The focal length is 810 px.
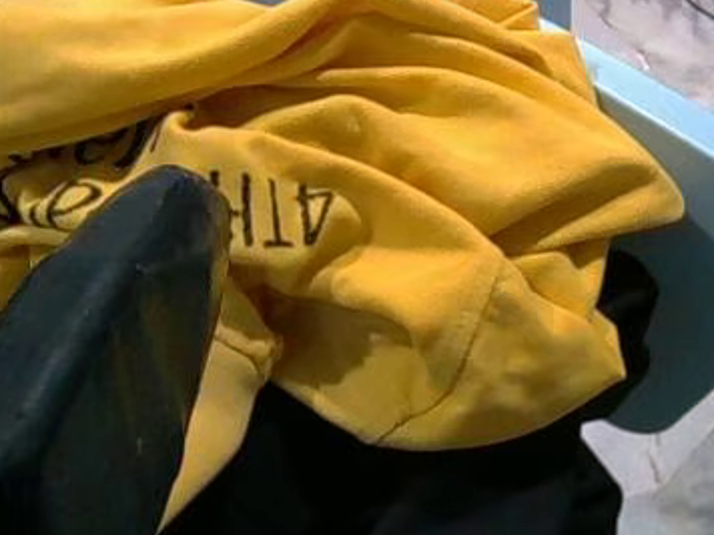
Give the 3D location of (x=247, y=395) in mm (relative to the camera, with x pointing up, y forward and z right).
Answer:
(-38, 255, -33)

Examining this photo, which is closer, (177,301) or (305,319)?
(177,301)

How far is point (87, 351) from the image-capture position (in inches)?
2.61

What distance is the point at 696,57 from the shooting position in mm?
1260

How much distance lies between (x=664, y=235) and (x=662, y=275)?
2.0 cm

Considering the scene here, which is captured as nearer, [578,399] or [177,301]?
[177,301]

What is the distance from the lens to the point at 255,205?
25.8 cm

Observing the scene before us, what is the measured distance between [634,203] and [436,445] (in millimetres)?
104

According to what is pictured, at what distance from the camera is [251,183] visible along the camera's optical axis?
10.22 inches

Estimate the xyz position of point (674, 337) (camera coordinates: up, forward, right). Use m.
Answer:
(-0.032, 0.368, 0.145)

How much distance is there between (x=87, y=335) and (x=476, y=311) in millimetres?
185

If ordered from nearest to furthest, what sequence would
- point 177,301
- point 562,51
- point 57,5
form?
point 177,301 → point 57,5 → point 562,51

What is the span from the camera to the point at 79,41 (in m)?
0.264

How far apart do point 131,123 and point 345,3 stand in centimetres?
8.2

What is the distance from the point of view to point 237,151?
0.261 m

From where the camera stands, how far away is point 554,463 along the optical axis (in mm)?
277

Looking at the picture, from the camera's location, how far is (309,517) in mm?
272

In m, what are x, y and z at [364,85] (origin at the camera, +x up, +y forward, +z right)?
(0.064, 0.284, 0.002)

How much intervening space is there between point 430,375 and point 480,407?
0.018 meters

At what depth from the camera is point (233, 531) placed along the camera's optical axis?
0.270 m

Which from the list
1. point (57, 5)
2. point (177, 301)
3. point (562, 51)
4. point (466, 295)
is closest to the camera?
point (177, 301)
